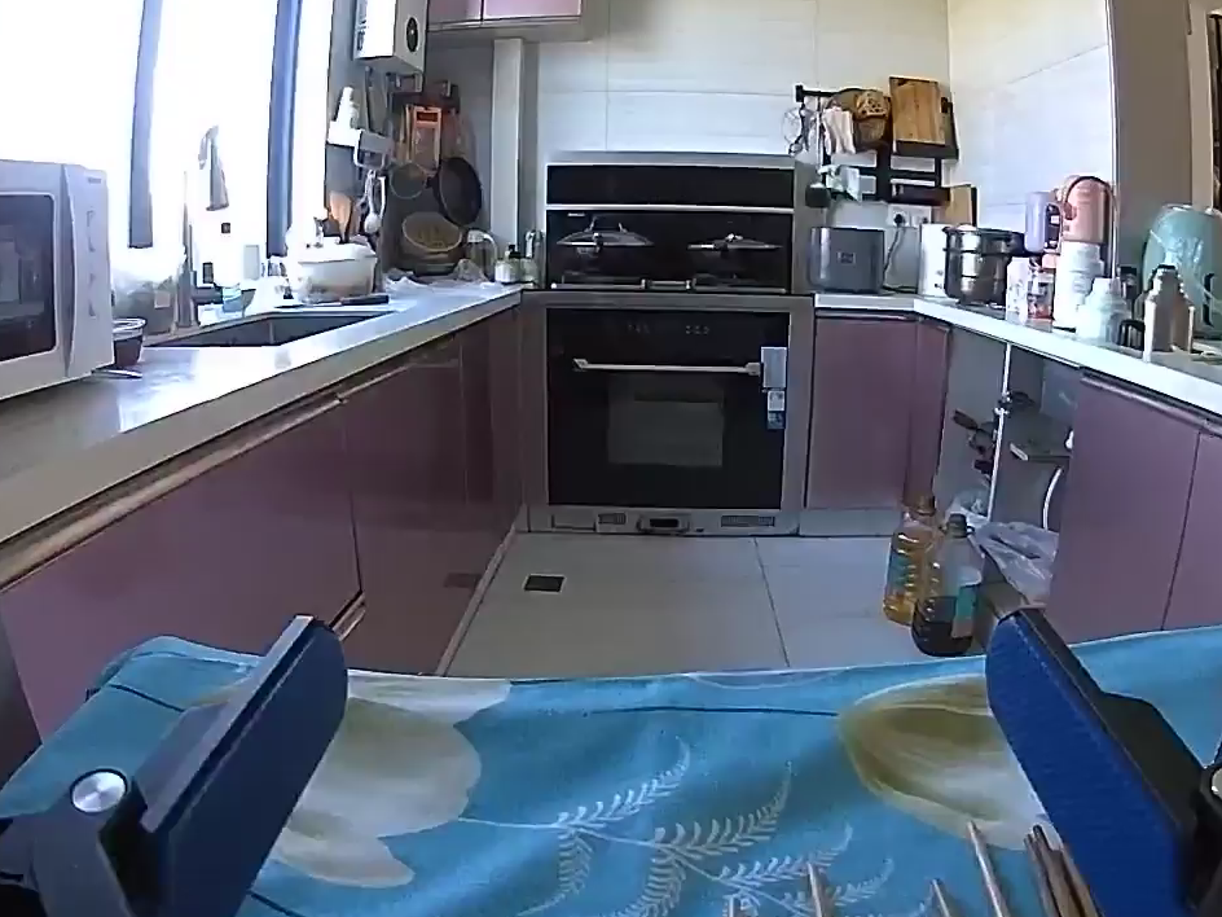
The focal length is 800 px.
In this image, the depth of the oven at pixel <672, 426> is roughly 2.6m.
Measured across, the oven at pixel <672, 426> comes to 0.9m.
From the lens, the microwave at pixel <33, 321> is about 0.6m away.
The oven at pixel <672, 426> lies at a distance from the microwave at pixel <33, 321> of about 2.0m.
